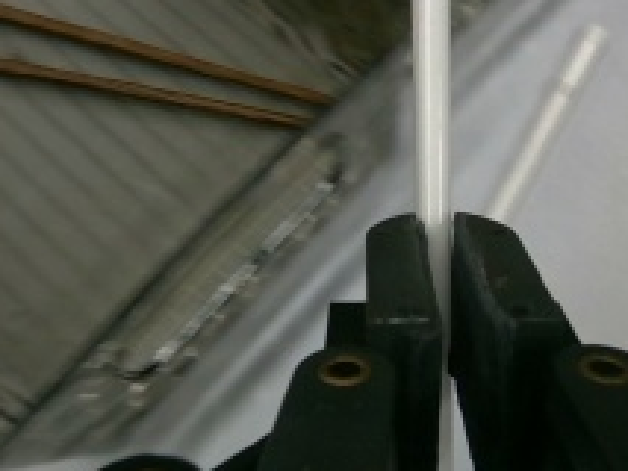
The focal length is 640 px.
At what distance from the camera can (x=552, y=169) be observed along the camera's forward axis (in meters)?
0.226

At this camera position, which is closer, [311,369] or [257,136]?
[311,369]

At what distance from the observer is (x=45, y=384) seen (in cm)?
21.7

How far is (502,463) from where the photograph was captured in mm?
76

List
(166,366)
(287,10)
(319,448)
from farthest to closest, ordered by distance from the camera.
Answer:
1. (287,10)
2. (166,366)
3. (319,448)

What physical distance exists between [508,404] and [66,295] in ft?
0.603

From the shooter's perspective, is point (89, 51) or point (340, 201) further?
point (89, 51)

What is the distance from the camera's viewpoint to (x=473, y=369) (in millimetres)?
85

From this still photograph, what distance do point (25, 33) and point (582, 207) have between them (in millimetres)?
218

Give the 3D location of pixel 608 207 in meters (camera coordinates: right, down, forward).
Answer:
(0.106, -0.010, 0.220)

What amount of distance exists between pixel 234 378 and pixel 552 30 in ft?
0.578

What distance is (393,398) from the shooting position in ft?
0.218

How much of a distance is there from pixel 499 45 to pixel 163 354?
16.6 cm

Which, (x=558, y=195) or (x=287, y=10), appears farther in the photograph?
(x=287, y=10)

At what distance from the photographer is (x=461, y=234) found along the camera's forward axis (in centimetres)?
9.5

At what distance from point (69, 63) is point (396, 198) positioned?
133mm

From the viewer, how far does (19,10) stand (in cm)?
25.5

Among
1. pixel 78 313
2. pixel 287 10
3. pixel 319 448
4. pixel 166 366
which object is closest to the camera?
pixel 319 448

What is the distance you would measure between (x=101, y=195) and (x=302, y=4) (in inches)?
4.06

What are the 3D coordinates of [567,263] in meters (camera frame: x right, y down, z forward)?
(0.089, 0.010, 0.216)

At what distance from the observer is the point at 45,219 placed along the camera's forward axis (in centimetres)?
23.3

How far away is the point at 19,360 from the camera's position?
22.0 centimetres

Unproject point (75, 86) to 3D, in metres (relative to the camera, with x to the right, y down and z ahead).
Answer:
(-0.087, -0.055, 0.246)
